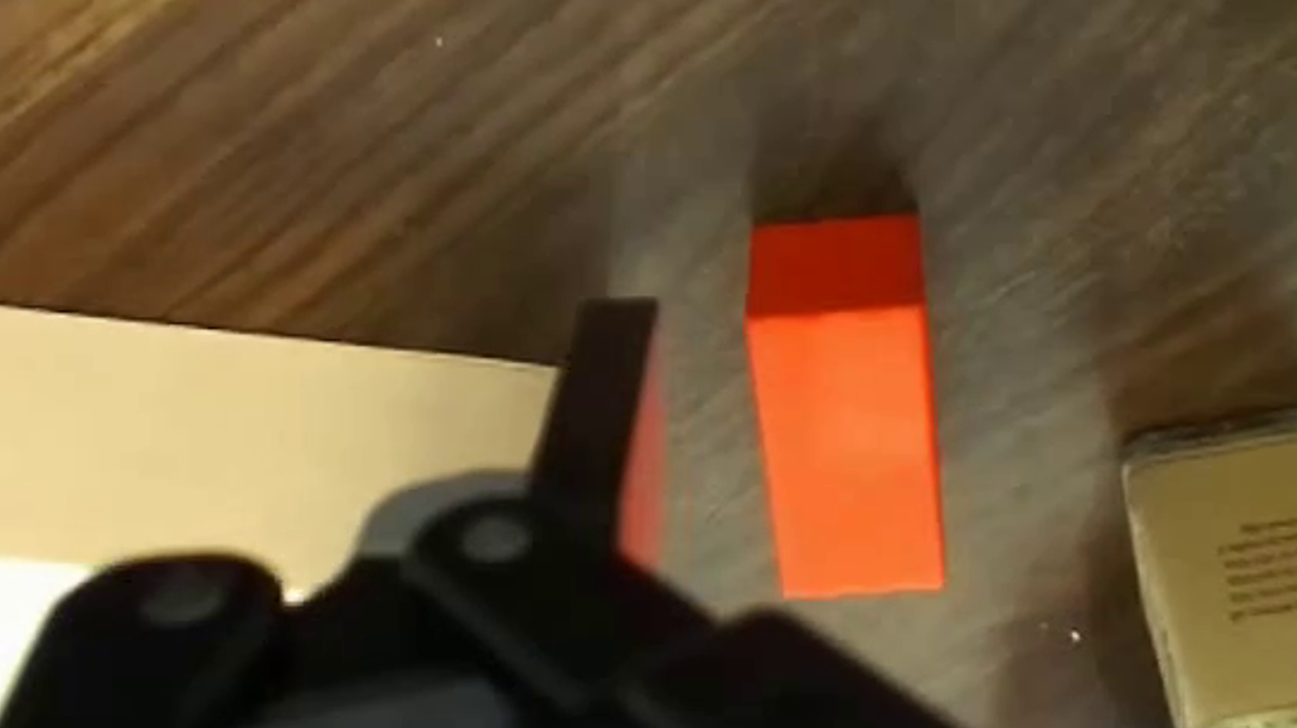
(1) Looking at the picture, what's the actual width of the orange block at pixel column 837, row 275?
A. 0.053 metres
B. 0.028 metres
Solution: B.
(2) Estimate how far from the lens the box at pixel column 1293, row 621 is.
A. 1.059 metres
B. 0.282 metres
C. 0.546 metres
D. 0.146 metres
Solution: B.
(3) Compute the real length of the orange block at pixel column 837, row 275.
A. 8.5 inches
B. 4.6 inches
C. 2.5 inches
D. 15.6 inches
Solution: C.
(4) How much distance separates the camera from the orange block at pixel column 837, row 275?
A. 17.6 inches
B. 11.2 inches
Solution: B.
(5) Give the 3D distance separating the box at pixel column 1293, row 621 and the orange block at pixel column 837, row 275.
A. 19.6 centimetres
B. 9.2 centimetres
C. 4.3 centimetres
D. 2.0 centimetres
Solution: B.
